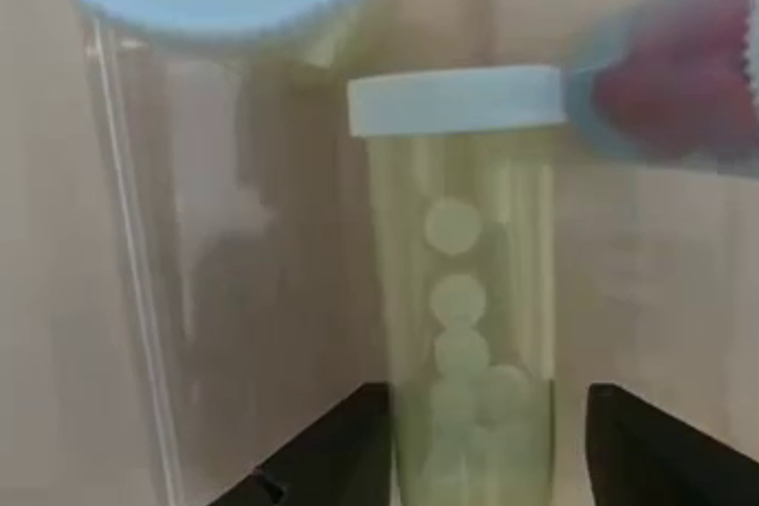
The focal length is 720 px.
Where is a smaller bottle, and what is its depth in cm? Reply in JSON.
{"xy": [452, 126], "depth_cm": 7.8}
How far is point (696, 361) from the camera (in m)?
0.118
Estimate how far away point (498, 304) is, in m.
0.087
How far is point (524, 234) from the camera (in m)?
0.085
